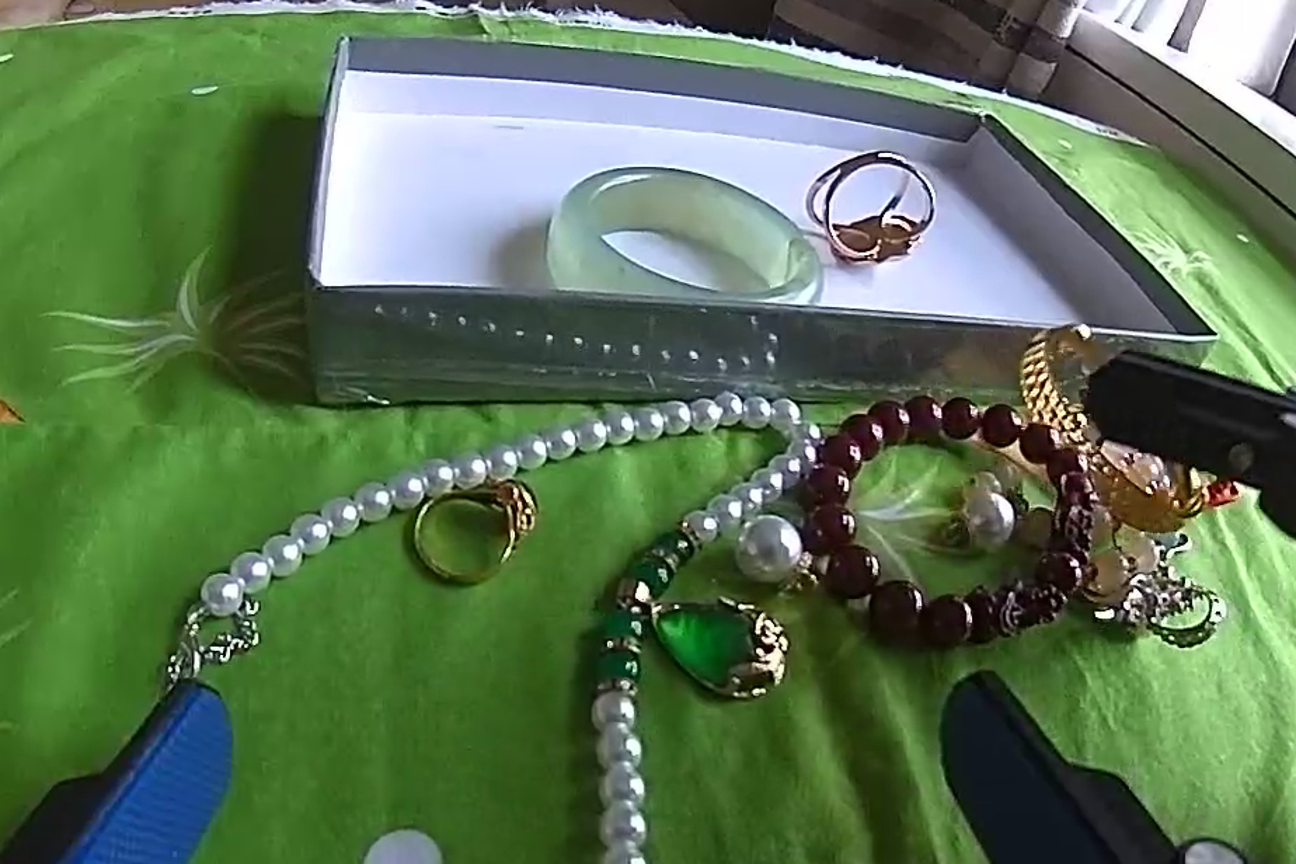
Q: How much jaw opening does the green pendant require? Roughly is fine.
A: 1 inch
Q: How far is the green pendant located at column 727, row 645 away from the green bedspread located at column 65, row 240? Roughly is fine.
A: 8 inches
Q: For the green bedspread and the green pendant, which is farther from the camera?
A: the green bedspread
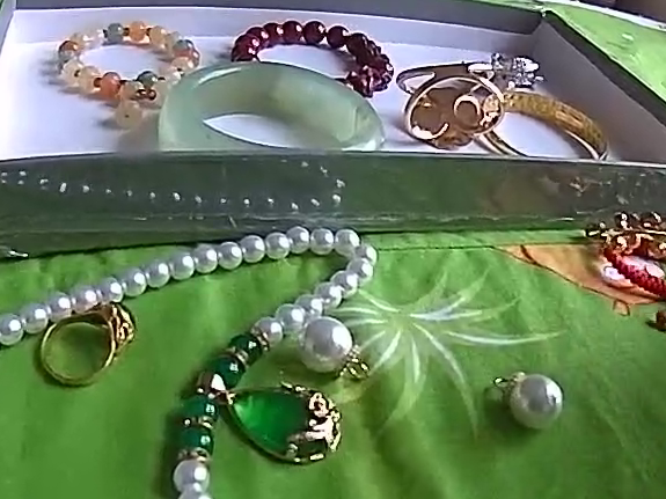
Q: How far is the green pendant located at column 293, row 423 away from the grey box located at column 42, row 198? Roughly is fine.
A: 4 inches
